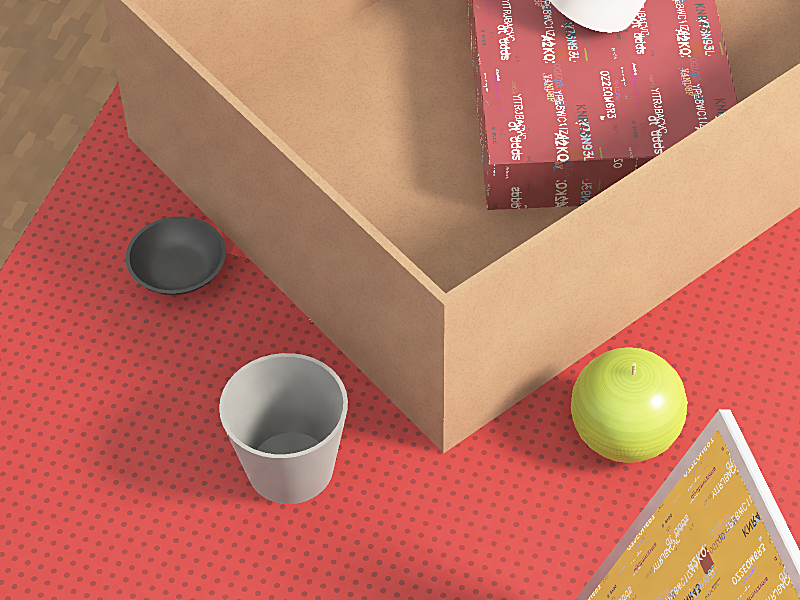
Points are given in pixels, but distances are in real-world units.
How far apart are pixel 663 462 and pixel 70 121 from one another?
1615mm

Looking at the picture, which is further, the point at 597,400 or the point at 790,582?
the point at 597,400

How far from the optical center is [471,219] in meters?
1.460

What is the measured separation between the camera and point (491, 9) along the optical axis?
152.9cm

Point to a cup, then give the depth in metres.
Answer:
[285, 422], 1.329 metres

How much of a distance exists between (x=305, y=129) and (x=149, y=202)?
14.2 centimetres

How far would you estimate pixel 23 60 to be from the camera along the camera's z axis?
9.260 feet

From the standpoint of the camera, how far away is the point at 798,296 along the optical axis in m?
1.411

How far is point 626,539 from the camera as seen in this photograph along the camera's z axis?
1.178m

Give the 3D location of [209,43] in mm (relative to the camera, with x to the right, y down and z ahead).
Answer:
(-153, -206, 1506)

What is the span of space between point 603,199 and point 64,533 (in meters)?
0.434

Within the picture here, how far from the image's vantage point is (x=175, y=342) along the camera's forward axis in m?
1.393

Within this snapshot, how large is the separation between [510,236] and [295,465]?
0.983ft

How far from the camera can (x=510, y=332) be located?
127.9 centimetres

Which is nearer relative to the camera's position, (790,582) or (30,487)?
(790,582)

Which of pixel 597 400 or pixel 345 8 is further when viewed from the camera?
pixel 345 8

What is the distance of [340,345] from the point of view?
138.1cm

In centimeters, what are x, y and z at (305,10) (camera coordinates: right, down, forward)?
(-7.9, -24.1, 155.9)
